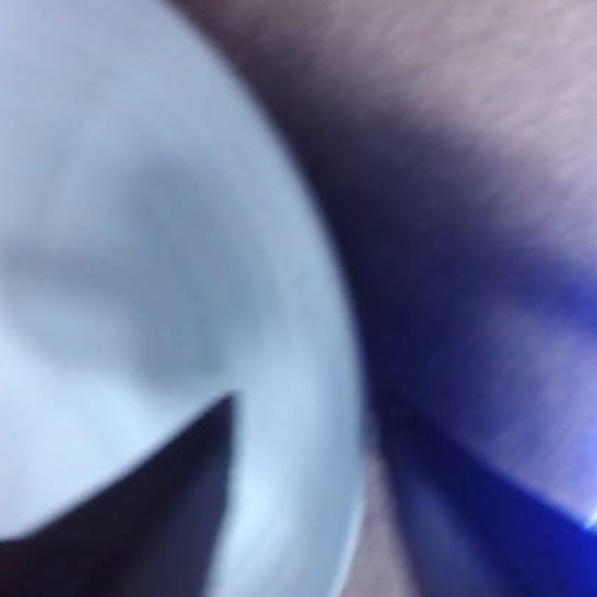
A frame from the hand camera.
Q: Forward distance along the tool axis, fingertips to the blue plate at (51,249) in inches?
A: 1.0 inches
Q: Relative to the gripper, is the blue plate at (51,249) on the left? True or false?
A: True
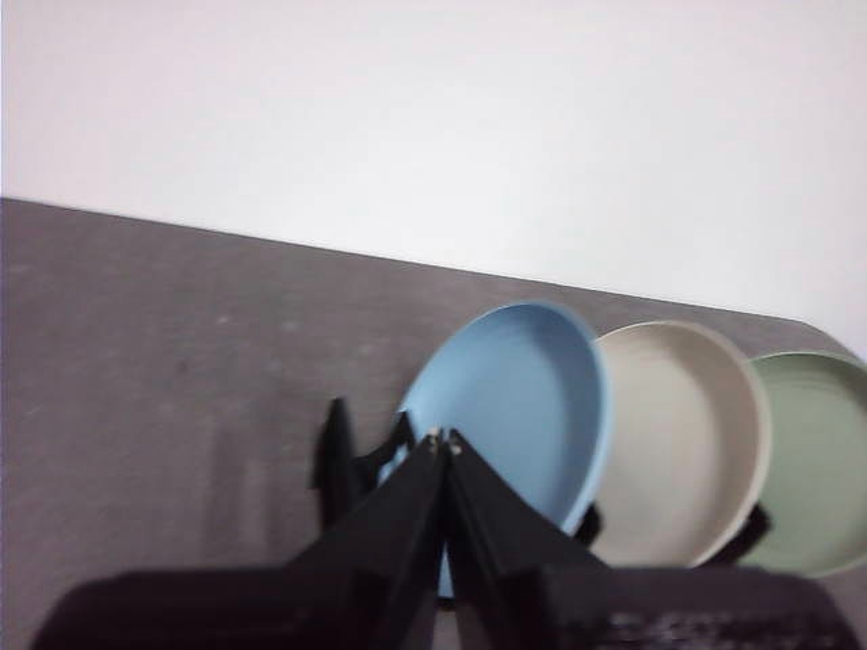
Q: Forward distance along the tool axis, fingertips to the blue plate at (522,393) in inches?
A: 11.0 inches
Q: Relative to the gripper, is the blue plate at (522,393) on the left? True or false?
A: False
